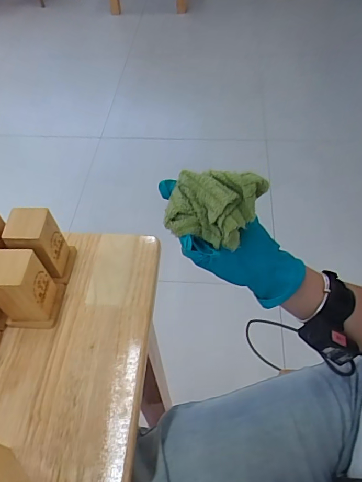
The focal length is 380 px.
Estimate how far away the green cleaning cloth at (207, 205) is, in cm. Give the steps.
Edge pixels: (159, 187), (269, 187)
Physical size ~ 10.1 cm
Size in the image = 269 - 159 = 110 px
Depth = focal length * physical size / size in the image = 380 * 10.1 / 110 = 34.9 cm
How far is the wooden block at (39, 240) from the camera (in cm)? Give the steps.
Edge pixels: (8, 217), (73, 261)
Physical size ~ 9.1 cm
Size in the image = sqrt((73 - 8)**2 + (261 - 217)**2) = 78 px
Depth = focal length * physical size / size in the image = 380 * 9.1 / 78 = 44.3 cm
